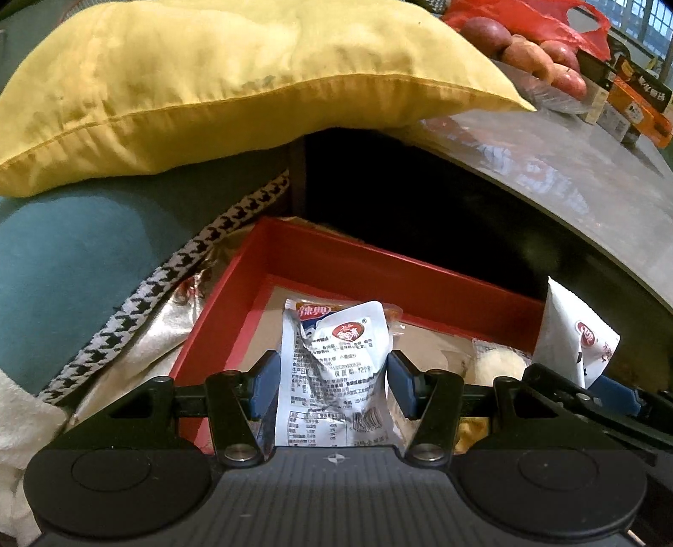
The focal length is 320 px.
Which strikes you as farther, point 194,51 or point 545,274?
point 545,274

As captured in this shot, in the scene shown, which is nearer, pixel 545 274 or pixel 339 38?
pixel 339 38

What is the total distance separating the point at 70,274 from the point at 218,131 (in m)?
0.133

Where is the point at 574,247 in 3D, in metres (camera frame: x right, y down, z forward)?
(0.176, -0.021, 0.187)

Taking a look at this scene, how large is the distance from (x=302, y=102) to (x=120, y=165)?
11.9 cm

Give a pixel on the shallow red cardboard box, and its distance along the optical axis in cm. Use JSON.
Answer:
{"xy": [337, 261], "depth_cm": 26.2}

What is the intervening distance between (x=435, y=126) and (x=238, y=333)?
23.2cm

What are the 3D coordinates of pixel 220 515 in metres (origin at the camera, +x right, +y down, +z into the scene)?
(-0.020, 0.042, 0.041)

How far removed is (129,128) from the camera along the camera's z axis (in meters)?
0.144

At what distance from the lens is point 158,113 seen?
0.139m

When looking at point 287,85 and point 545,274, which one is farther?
point 545,274

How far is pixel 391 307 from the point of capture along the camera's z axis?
0.918 ft

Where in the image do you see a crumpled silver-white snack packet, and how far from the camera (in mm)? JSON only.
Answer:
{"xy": [332, 358], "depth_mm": 138}

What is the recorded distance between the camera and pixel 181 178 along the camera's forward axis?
0.675ft

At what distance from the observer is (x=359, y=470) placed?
0.055 metres

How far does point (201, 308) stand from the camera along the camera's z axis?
0.248 meters

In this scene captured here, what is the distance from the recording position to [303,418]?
0.132 meters

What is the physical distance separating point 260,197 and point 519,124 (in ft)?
0.933

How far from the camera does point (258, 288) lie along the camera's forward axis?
0.275m
